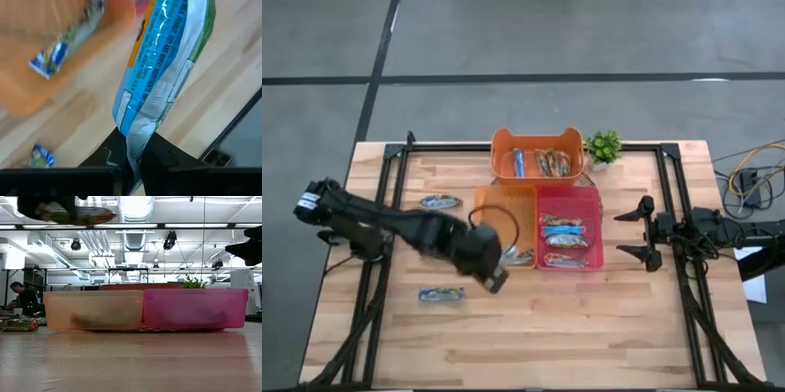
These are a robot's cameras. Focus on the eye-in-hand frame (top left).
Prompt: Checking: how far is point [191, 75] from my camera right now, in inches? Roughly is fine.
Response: 15 inches

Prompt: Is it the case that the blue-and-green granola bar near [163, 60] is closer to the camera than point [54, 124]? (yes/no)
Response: yes

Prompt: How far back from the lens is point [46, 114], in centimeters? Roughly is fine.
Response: 27 centimeters

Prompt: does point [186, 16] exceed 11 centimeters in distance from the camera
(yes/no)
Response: no

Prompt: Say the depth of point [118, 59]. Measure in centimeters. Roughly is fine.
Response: 31 centimeters

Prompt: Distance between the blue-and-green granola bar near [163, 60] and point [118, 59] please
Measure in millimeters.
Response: 247 millimeters

